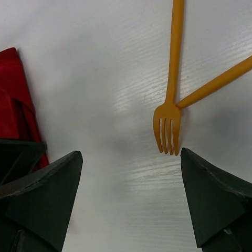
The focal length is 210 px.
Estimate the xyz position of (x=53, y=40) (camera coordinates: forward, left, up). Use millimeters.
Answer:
(232, 80, 94)

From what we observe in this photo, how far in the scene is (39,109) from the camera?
263 mm

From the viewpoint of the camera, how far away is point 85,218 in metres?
0.259

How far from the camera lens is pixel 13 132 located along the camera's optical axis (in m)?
0.265

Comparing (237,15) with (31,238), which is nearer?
(31,238)

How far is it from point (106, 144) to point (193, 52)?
123 millimetres

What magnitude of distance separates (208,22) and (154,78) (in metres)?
0.060

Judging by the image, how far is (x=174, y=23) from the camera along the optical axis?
162 mm

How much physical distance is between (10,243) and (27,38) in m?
0.242

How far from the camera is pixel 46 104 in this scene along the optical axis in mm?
255

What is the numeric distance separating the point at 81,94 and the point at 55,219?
0.148 metres

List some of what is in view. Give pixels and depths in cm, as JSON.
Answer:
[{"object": "orange fork", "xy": [167, 129], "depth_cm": 17.4}, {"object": "plain orange stick", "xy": [242, 66], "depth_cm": 14.5}]

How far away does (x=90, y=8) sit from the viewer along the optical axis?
20.2cm

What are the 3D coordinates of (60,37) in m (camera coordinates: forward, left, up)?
(0.226, 0.070, 0.095)

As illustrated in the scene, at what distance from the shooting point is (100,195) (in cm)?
24.0

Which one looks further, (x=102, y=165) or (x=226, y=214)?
(x=102, y=165)

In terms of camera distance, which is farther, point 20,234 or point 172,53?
point 172,53

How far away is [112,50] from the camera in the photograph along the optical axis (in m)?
0.199
